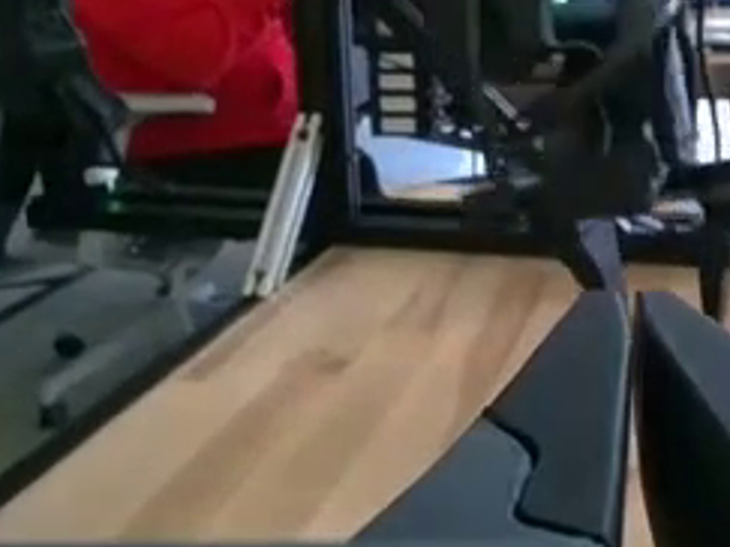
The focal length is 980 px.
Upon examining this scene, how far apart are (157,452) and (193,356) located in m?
0.107

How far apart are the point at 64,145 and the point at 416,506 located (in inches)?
33.51

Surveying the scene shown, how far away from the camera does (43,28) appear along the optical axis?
84.1 centimetres

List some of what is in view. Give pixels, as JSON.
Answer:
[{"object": "station", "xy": [629, 407]}, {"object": "seated person", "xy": [196, 22]}]

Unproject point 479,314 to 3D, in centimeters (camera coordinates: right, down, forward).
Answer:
(7.6, 2.6, 64.3)

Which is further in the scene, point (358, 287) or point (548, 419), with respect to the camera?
point (358, 287)

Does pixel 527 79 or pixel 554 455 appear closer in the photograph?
pixel 554 455

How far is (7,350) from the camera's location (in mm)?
2795

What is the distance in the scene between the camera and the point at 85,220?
88.2cm

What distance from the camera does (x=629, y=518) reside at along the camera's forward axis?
421mm

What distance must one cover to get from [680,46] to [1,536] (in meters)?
0.362

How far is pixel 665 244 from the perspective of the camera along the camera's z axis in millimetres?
692

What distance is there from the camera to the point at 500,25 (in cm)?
38.8

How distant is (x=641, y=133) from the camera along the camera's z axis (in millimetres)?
397

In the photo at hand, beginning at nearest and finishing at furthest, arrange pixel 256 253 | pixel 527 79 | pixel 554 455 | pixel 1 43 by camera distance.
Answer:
pixel 554 455 < pixel 527 79 < pixel 256 253 < pixel 1 43

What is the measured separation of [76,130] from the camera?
86.1 centimetres

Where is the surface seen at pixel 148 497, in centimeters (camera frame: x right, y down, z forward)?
(-9.4, 9.9, 47.7)

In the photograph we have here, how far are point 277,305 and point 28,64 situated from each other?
0.329 m
